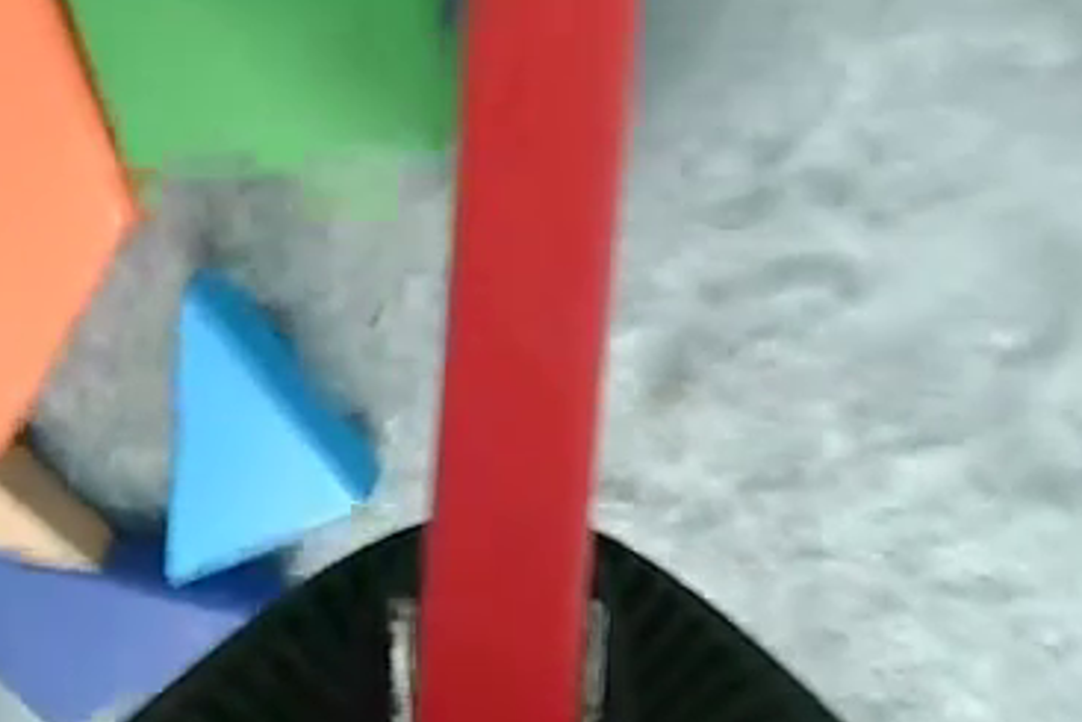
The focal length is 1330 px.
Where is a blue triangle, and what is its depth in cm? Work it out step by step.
Position in the image: (275, 464)
Edge pixels: (176, 426), (364, 436)
Span in pixels = √((364 − 176)² + (436 − 426)²) = 188 px
Real span ≈ 2.2 cm
Distance = focal length × real span / span in pixels = 1330 × 2.2 / 188 = 15.6 cm
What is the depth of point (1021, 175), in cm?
13.5
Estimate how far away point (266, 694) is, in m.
0.10
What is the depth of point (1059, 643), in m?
0.17
